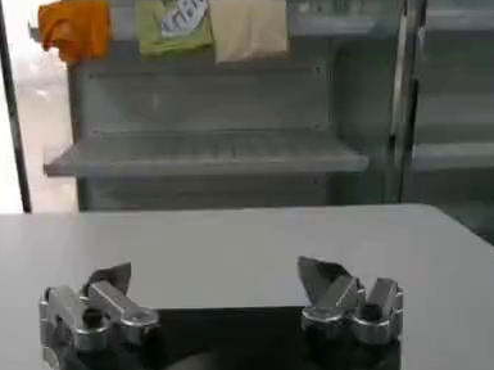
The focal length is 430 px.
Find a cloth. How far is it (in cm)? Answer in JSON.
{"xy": [76, 19], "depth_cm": 107.2}
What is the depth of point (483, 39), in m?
1.424
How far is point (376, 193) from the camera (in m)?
1.152
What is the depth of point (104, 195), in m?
1.581
